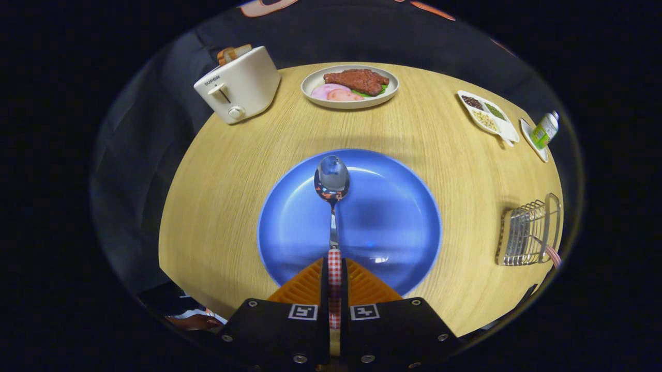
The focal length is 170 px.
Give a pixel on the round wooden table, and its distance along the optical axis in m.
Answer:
[217,181], 0.245 m

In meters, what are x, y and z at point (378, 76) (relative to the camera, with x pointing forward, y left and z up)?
(0.268, -0.091, 0.282)

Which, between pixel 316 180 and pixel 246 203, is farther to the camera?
pixel 246 203

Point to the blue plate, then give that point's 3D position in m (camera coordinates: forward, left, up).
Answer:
(393, 217), at (0.179, -0.064, -0.031)

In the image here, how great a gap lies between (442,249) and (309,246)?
0.520ft

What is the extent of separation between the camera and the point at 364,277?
4.04 inches

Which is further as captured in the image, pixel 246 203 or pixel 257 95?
pixel 257 95

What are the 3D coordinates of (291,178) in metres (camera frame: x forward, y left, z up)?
(0.191, 0.050, 0.019)

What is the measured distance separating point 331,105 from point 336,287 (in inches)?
11.31

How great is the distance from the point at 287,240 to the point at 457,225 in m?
0.211

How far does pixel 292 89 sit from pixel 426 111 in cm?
30.4

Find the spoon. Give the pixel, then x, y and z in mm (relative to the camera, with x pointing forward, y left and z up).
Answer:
(332,196), at (172, 2, -4)

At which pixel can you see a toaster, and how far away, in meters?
(239, 85), 0.204 meters

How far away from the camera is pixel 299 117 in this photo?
10.79 inches

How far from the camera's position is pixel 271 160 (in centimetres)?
24.2

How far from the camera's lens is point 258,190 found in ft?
0.737

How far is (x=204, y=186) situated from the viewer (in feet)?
0.808

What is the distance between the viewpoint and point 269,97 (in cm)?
28.2

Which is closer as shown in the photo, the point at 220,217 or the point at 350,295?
the point at 350,295

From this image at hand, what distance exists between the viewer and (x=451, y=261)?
154 millimetres

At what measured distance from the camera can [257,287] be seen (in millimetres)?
172

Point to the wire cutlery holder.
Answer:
(527, 232)
